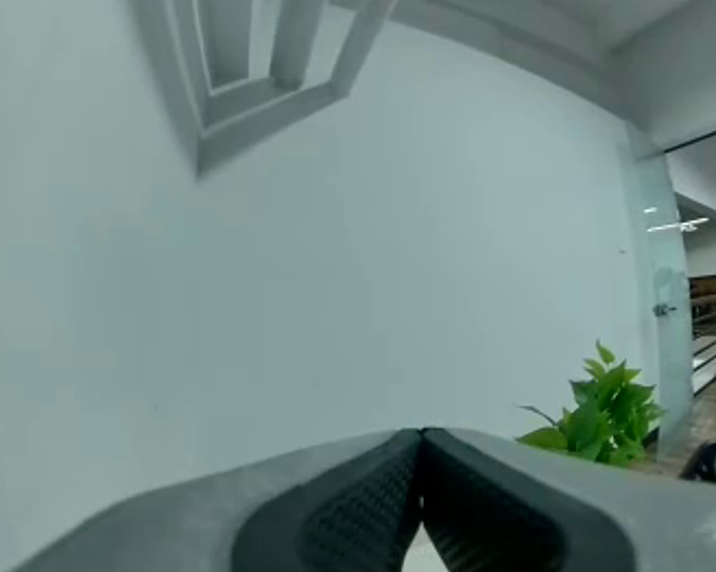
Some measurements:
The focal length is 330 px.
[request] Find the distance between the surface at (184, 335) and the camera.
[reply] 97.0 centimeters
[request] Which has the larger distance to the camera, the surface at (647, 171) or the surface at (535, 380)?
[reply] The surface at (647, 171)
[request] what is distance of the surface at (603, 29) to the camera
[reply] 195.1 centimeters
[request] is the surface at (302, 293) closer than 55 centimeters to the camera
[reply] No
